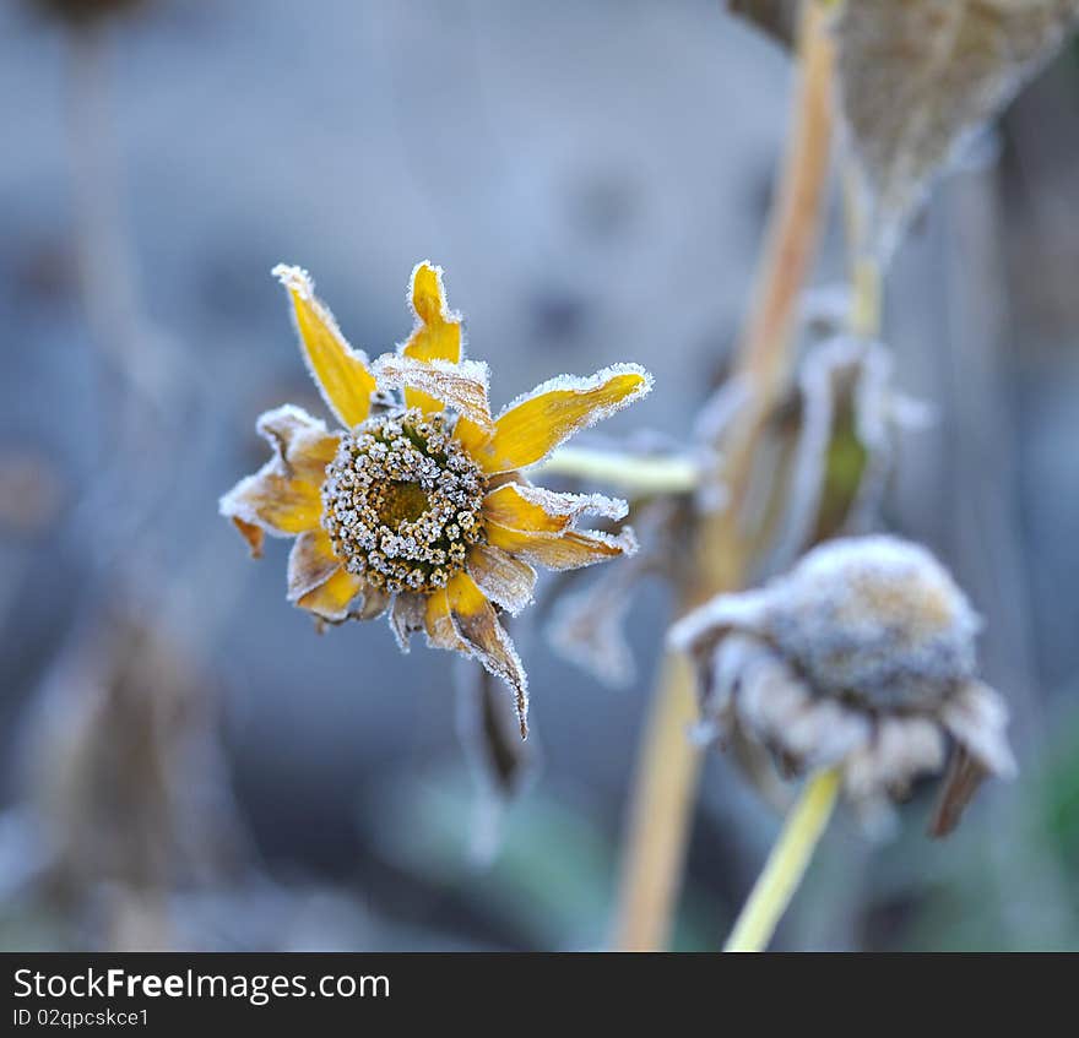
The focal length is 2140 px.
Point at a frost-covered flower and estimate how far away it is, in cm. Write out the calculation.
Pixel: (427, 483)
Opposite edges: (283, 406), (603, 560)
Span in pixels = √((603 - 283)² + (560 - 406)²) = 355 px
Real span ≈ 3.9 cm
Distance = focal length · real span / span in pixels = 2140 · 3.9 / 355 = 23.5 cm
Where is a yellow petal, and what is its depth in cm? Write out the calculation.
Pixel: (559, 416)
Opposite edges: (476, 460), (643, 369)
Span in pixels = √((643 - 476)² + (460 - 369)²) = 190 px
Real span ≈ 2.0 cm
Distance = focal length · real span / span in pixels = 2140 · 2.0 / 190 = 22.5 cm
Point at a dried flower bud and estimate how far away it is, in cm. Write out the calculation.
Pixel: (852, 669)
Opposite edges: (690, 615), (1004, 723)
Span in pixels = √((1004 - 690)² + (723 - 615)²) = 332 px
Real span ≈ 4.0 cm
Distance = focal length · real span / span in pixels = 2140 · 4.0 / 332 = 25.8 cm
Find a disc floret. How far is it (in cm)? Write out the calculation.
Pixel: (404, 501)
Opposite edges: (396, 411), (411, 590)
Span in pixels = √((411 - 396)² + (590 - 411)²) = 180 px
Real span ≈ 2.0 cm
Distance = focal length · real span / span in pixels = 2140 · 2.0 / 180 = 23.8 cm
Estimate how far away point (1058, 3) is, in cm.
26.1
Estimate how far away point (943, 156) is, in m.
0.275
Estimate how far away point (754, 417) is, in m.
0.303
